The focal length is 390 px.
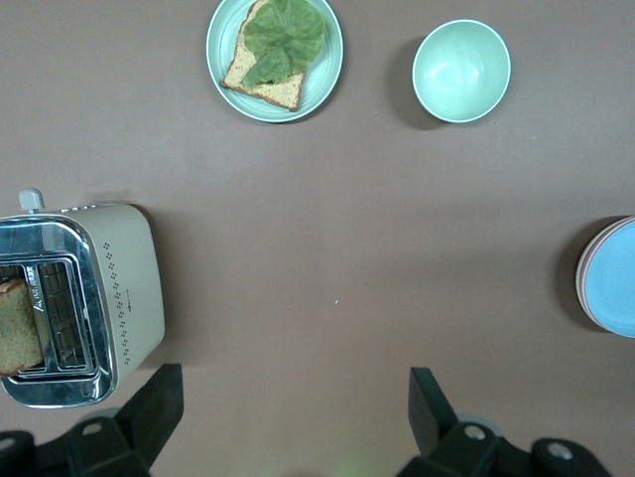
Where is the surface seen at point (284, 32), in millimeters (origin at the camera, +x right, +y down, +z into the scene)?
(-52, -300, 545)

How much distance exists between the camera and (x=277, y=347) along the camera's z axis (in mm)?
662

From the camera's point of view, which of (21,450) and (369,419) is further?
(369,419)

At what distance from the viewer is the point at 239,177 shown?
612 millimetres

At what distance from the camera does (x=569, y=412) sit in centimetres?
67.5

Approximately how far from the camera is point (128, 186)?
61.6 centimetres

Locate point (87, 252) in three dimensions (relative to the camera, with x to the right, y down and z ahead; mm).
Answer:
(-279, 12, 457)

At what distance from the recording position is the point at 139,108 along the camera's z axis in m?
0.594

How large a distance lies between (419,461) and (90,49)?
706mm

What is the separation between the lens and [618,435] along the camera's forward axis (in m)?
0.681

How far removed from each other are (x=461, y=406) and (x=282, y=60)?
2.103ft

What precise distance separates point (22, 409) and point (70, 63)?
0.605 metres

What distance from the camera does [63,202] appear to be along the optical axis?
0.622 meters

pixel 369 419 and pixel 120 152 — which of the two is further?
pixel 369 419

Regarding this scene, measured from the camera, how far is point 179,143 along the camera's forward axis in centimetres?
60.3

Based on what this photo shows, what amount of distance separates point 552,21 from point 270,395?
74.4cm

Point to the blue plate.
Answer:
[621,278]

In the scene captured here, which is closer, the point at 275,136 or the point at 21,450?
the point at 21,450
